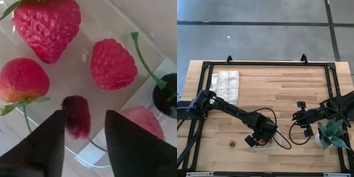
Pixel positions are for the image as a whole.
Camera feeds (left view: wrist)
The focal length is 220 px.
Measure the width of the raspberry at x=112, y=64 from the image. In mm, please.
~23 millimetres
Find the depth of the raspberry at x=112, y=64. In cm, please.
~11.2 centimetres
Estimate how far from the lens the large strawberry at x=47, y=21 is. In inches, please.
~3.9 inches
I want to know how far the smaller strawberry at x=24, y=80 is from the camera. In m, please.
~0.110 metres
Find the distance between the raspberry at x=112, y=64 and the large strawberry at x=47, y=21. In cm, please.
~3.9 centimetres
